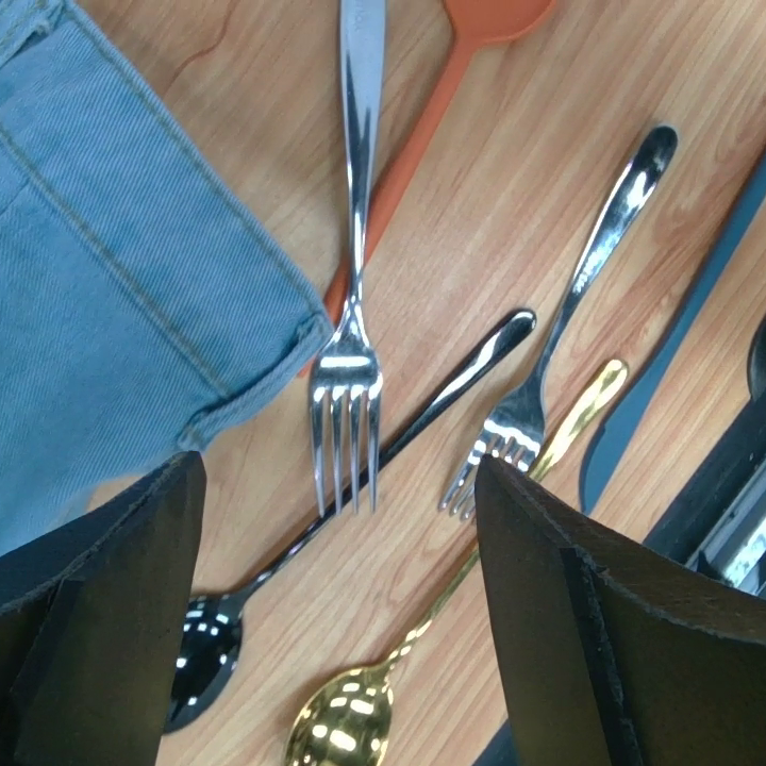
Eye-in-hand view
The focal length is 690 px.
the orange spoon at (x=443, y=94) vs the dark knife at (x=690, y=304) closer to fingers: the orange spoon
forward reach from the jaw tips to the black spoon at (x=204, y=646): 0.6 cm
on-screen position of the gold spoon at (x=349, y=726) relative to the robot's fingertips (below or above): below
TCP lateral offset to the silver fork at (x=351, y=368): 0.3 cm to the right
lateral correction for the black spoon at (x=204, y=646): left
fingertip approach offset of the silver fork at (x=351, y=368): 8.8 cm
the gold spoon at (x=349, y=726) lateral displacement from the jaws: 0.3 cm to the right
